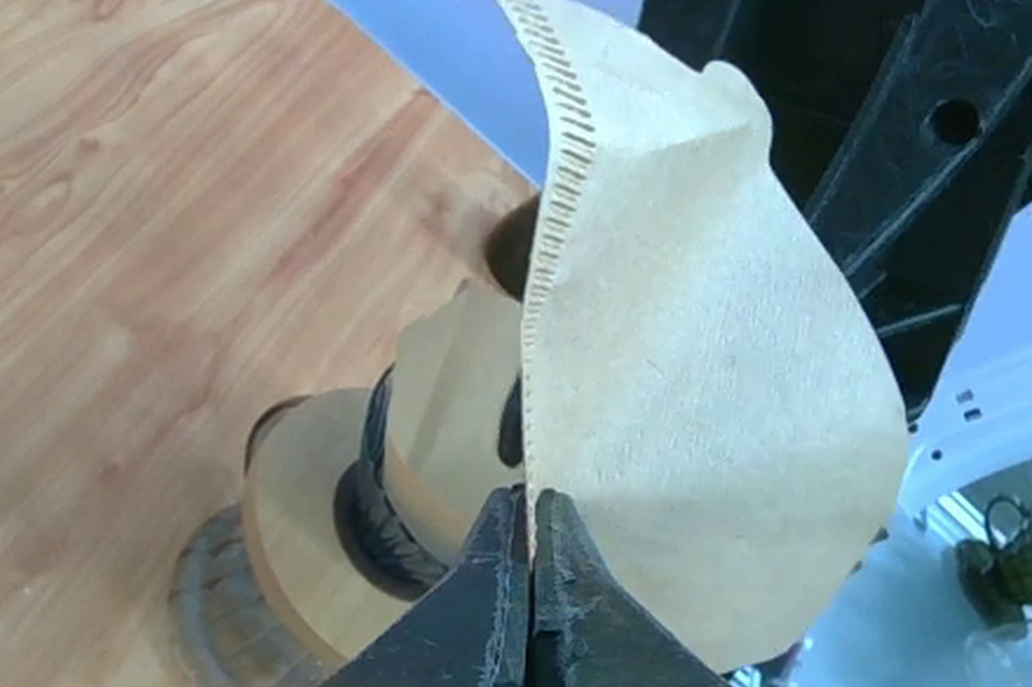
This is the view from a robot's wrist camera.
Operator: Measure the width of the beige paper coffee filter seen at (709, 395) from the image. [m] Just the number.
Robot: 0.051
Operator: What's the distance from my viewpoint to the beige paper coffee filter seen at (709, 395) in m? Just the number.
Robot: 0.147
Operator: Next: overall length of the beige paper coffee filter seen at (709, 395). [m] Just the number.
Robot: 0.091
